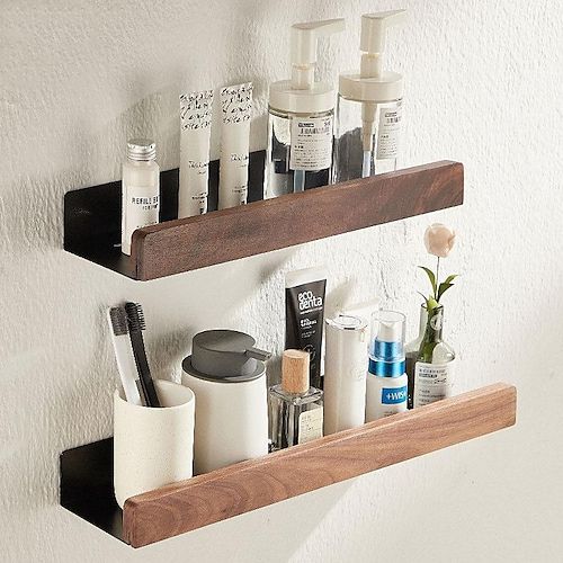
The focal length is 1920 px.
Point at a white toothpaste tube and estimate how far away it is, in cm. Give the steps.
Location: (194, 152)
Opposite edges: (190, 216), (197, 92)
Apparent span = sqrt((197 - 190)^2 + (216 - 92)^2) = 124 px
True span ≈ 12.0 cm
Distance = focal length * true span / apparent span = 1920 * 12.0 / 124 = 185.8 cm
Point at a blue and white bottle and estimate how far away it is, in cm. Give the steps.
Location: (386, 366)
Opposite edges: (384, 416), (389, 311)
Apparent span = sqrt((389 - 384)^2 + (416 - 311)^2) = 105 px
True span ≈ 11.1 cm
Distance = focal length * true span / apparent span = 1920 * 11.1 / 105 = 203.0 cm
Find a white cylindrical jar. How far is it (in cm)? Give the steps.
Location: (226, 399)
Opposite edges: (224, 330), (230, 464)
Apparent span = sqrt((230 - 224)^2 + (464 - 330)^2) = 134 px
True span ≈ 13.3 cm
Distance = focal length * true span / apparent span = 1920 * 13.3 / 134 = 190.6 cm
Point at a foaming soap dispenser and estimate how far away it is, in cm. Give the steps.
Location: (300, 117)
Opposite edges: (291, 191), (313, 23)
Apparent span = sqrt((313 - 291)^2 + (191 - 23)^2) = 169 px
True span ≈ 16.9 cm
Distance = focal length * true span / apparent span = 1920 * 16.9 / 169 = 192.0 cm
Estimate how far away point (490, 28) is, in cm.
216.8
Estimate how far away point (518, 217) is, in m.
2.301
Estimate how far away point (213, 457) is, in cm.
192.2
